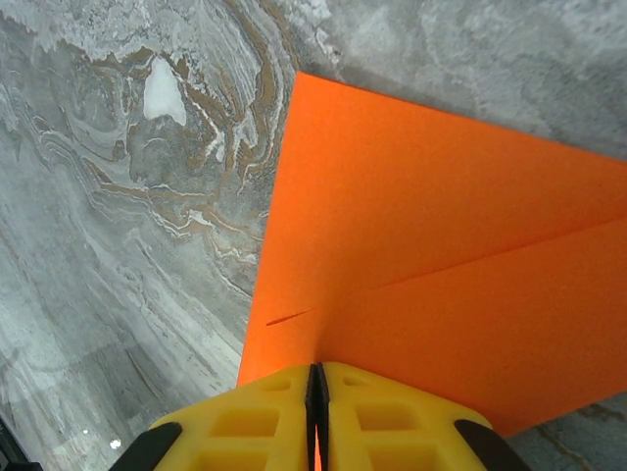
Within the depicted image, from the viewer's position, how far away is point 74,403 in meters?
0.22

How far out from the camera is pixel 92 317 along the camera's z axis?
17.7 centimetres

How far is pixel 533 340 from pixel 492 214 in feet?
0.07

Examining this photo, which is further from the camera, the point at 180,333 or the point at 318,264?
the point at 180,333

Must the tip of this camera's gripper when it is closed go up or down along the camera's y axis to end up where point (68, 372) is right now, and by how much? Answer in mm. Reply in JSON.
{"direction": "down", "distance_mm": 42}

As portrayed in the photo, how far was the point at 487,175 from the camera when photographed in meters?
0.06

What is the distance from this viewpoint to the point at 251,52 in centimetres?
8.8

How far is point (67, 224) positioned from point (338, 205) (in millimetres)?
150

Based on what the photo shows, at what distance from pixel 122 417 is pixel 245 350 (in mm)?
113

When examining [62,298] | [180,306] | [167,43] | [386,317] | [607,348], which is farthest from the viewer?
[62,298]

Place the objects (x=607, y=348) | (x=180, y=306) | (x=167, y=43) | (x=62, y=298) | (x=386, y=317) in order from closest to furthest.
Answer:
(x=607, y=348)
(x=386, y=317)
(x=167, y=43)
(x=180, y=306)
(x=62, y=298)

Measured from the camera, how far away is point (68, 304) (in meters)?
0.19

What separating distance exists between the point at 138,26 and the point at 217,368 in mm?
107

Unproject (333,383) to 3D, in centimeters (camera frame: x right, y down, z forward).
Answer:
(0.4, 3.0, 7.8)

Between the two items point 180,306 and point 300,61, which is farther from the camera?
point 180,306

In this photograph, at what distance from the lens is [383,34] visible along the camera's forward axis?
0.07 meters

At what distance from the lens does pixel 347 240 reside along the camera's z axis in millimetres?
81

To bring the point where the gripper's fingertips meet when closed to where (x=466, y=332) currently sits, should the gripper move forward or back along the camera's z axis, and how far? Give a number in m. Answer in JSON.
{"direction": "back", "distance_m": 0.023}

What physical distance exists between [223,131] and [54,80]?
4.03 inches

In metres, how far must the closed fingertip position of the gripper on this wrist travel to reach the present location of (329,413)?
0.03

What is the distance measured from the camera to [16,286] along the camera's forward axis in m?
0.24

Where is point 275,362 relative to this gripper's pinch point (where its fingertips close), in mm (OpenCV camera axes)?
(-11, -2, 8)

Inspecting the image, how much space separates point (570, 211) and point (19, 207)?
0.824 feet

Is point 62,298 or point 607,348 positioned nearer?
point 607,348

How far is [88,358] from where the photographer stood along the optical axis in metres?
0.19

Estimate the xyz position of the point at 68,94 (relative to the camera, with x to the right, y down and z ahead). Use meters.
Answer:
(-0.095, -0.054, 0.146)

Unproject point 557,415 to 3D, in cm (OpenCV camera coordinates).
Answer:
(4.0, 3.0, 6.3)
